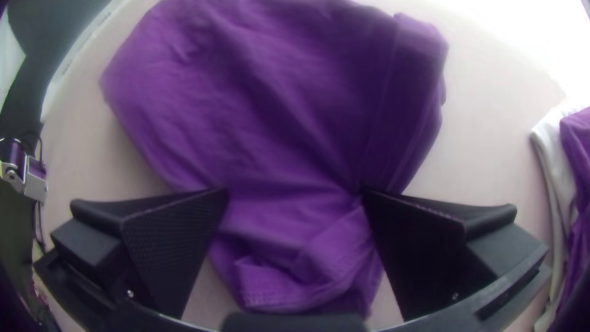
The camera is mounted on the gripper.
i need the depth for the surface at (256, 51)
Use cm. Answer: 11 cm
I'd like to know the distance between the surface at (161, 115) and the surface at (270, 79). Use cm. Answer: 7 cm
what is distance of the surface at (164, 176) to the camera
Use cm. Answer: 10 cm
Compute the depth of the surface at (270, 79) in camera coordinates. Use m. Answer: 0.11 m
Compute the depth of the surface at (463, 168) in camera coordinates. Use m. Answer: 0.12 m
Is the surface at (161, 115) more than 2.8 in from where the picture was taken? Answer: yes
